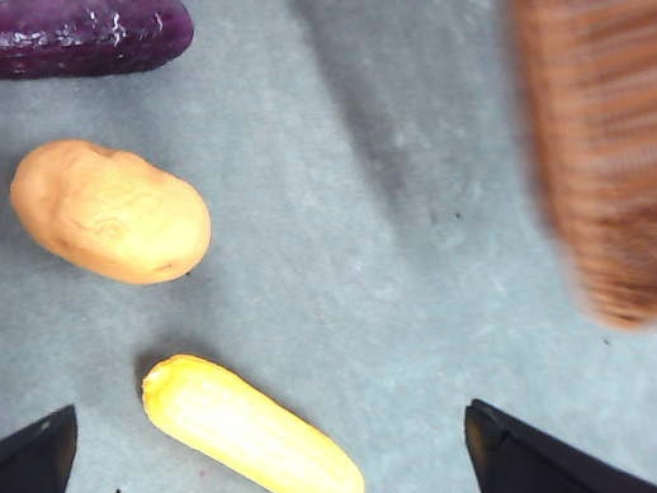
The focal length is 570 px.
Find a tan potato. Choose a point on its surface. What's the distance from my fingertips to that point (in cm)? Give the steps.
Where the fingertips would meet: pixel (273, 421), depth ≈ 13.3 cm
Tan potato: pixel (121, 218), depth ≈ 26.2 cm
Ahead = object depth − fingertip depth = 26.2 − 13.3 = 12.9 cm
Right of the fingertips ≈ -6.9 cm
Down from the fingertips ≈ -6.6 cm
Straight-line distance = √(ahead² + right² + down²) = √(12.9² + (-6.9)² + (-6.6)²) = 16.0 cm
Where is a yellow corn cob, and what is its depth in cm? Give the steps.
Location: (197, 402)
Opposite edges: (237, 470), (274, 402)
Apparent size = √((274 − 237)² + (470 − 402)²) = 77 px
Physical size ≈ 3.9 cm
Distance from the camera = focal length × physical size ÷ apparent size = 570 × 3.9 ÷ 77 = 28.9 cm
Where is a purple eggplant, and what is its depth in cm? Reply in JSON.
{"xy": [5, 38], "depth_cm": 28.9}
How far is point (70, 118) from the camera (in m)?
0.32
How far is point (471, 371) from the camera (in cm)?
40.2
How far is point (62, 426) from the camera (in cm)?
11.6
